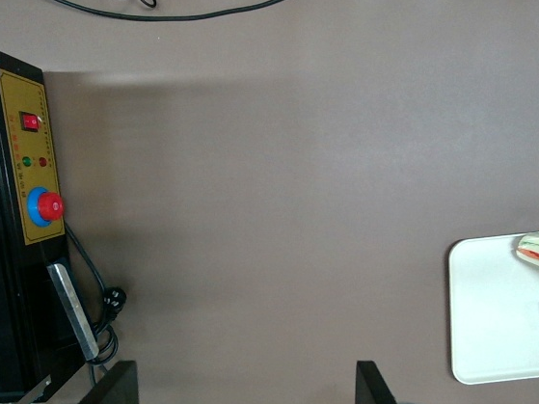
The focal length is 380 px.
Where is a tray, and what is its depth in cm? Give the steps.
Pixel: (502, 337)
Endpoints: (519, 234), (523, 378)
Size in pixels = √((523 - 519)² + (378 - 234)²) = 144 px
True size ≈ 24.8 cm
Depth = focal length × true size / size in pixels = 380 × 24.8 / 144 = 65.4 cm
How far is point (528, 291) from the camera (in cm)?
60.9
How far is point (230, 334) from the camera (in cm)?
60.6
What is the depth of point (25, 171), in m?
0.459
